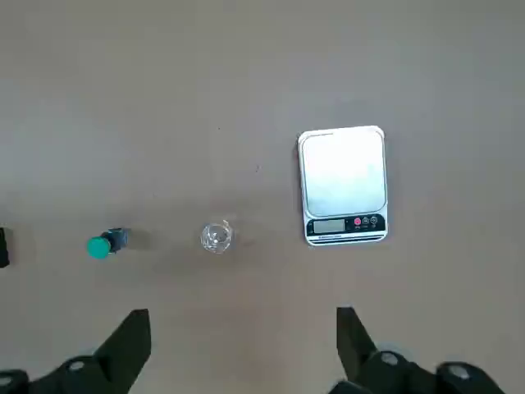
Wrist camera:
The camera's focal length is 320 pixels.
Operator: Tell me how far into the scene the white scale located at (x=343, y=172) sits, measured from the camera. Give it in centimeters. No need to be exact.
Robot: It's 54 centimeters away.
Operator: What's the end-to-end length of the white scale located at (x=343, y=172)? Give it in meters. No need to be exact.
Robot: 0.20 meters or so.
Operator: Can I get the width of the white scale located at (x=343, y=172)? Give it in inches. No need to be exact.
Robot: That'd be about 6 inches.
